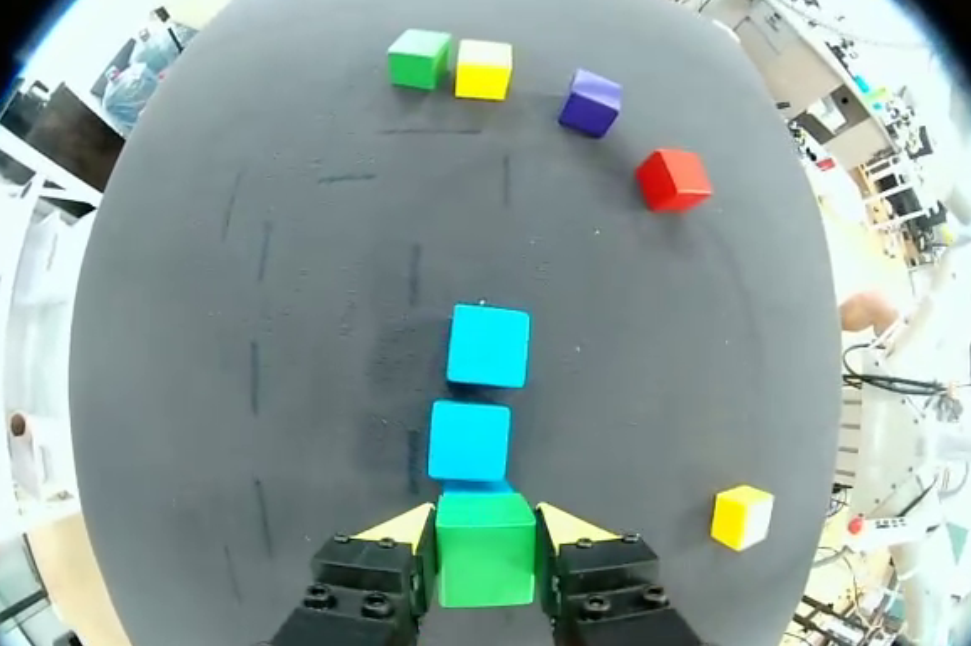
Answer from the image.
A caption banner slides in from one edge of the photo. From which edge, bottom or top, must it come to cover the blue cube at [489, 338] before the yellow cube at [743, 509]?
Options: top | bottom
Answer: top
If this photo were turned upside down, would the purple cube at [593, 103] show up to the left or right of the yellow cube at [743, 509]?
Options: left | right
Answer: right
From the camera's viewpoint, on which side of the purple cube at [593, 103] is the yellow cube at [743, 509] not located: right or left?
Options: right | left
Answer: left
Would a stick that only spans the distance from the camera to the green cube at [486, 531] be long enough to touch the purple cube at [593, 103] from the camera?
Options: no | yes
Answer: no
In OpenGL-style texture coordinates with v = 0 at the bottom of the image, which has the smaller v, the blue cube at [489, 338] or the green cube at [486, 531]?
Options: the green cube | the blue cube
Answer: the green cube
